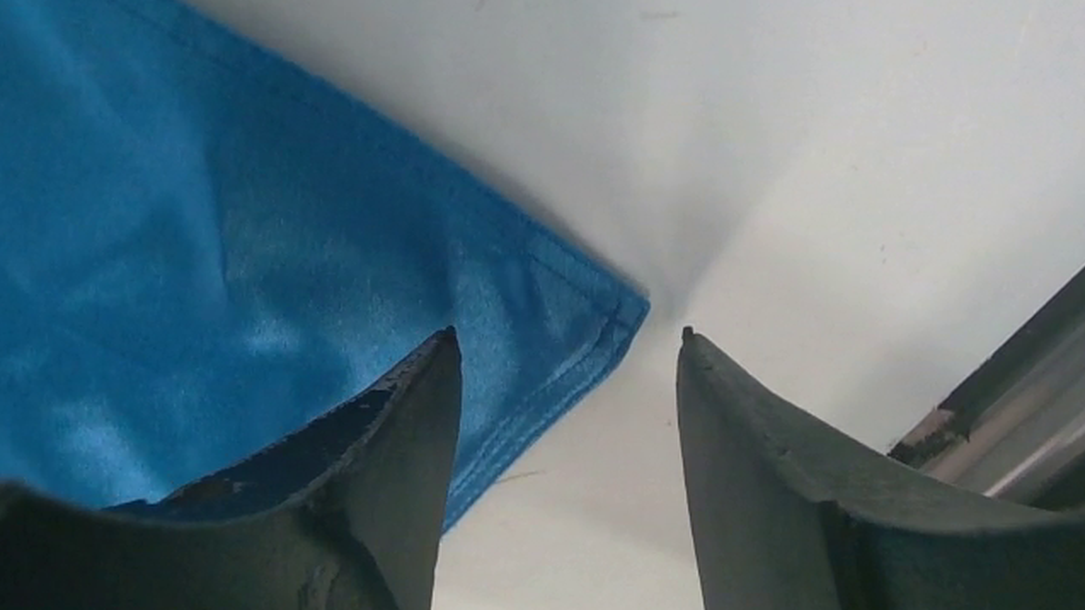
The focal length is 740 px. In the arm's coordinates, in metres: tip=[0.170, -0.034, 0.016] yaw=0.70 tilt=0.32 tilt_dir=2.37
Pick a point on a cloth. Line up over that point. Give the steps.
Cloth: pixel (164, 241)
Going straight down, the gripper lands at: (568, 325)
Error right in the image ≈ -0.081 m
Error up in the image ≈ 0.020 m
Image right, in the arm's axes = (cos(yaw), sin(yaw)) = (cos(0.70), sin(0.70)) = (0.765, 0.644)
Image up, in the arm's axes = (-sin(yaw), cos(yaw)) = (-0.644, 0.765)
Move = error right * image right + error up * image up = -0.081 * (0.765, 0.644) + 0.020 * (-0.644, 0.765) = (-0.075, -0.037) m
Target = tip + move = (0.170, -0.034) + (-0.075, -0.037) = (0.095, -0.071) m
Distance to move = sqrt((-0.075)^2 + (-0.037)^2) = 0.084 m
Lined up before the move (within 0.02 m)? 0.084 >= 0.02, so no
